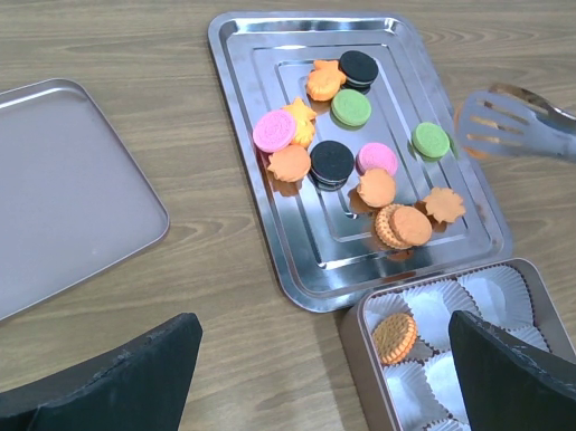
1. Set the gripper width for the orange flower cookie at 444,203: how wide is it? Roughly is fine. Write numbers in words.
Four centimetres
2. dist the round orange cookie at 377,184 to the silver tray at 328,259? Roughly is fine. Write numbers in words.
Nine centimetres
